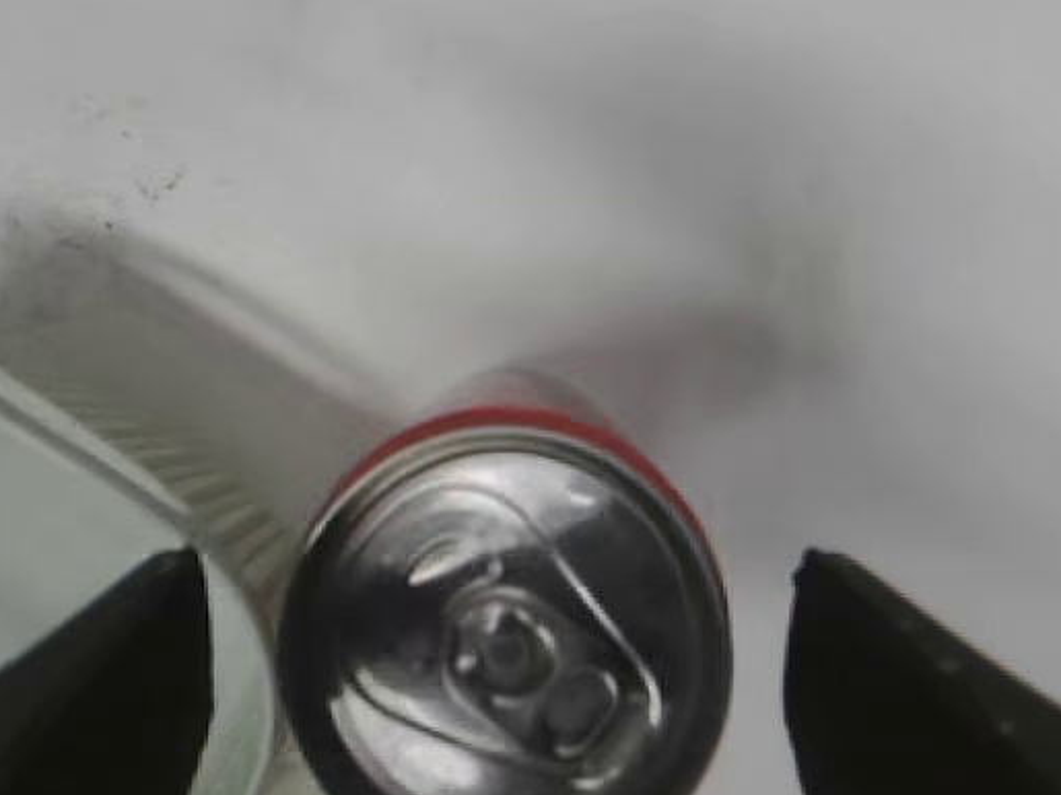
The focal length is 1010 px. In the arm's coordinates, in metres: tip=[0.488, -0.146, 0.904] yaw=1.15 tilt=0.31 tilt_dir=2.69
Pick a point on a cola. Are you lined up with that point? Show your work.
Cola: at (503, 678)
Going straight down, the gripper lands at: (496, 634)
Offset right in the image ≈ 0.000 m
Offset up in the image ≈ -0.001 m
Image right, in the arm's axes = (cos(yaw), sin(yaw)) = (cos(1.15), sin(1.15)) = (0.408, 0.913)
Image up, in the arm's axes = (-sin(yaw), cos(yaw)) = (-0.913, 0.408)
Move = offset right · image right + offset up · image up = 0.000 · (0.408, 0.913) + (-0.001) · (-0.913, 0.408) = (0.001, 0.000) m
Goal = tip + move = (0.488, -0.146) + (0.001, 0.000) = (0.489, -0.146) m
Length of the move = √(0.001² + 0.000²) = 0.001 m
Lined up (within 0.02 m)? 0.001 < 0.02, so yes
